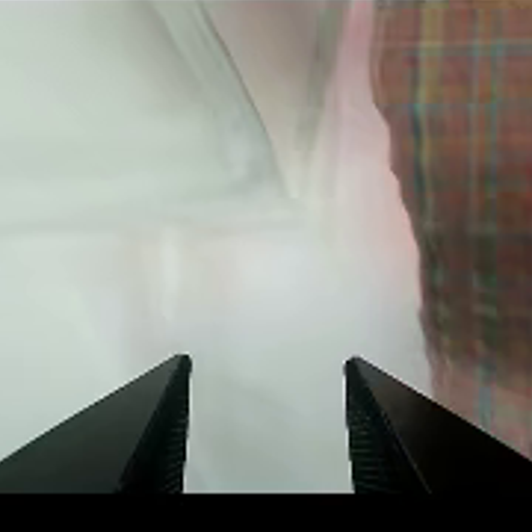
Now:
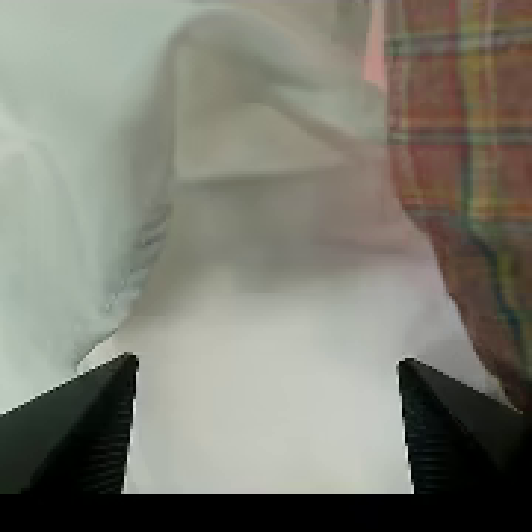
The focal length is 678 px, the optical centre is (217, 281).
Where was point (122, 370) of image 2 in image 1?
on the gripper
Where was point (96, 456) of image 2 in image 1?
on the gripper
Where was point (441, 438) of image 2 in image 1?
on the gripper
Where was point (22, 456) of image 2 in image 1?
on the gripper
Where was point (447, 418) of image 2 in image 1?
on the gripper
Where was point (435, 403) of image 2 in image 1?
on the gripper
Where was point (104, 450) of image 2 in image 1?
on the gripper
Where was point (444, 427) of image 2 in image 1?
on the gripper
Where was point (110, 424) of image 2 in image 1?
on the gripper
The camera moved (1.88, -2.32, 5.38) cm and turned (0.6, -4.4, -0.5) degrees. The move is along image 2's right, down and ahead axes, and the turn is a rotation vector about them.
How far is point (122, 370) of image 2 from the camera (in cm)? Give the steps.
Match in image 1: it moves with the camera, so can't triangulate
Estimated depth: about 16.0 cm
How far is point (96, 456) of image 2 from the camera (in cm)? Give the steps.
Match in image 1: it moves with the camera, so can't triangulate
Estimated depth: about 14.0 cm
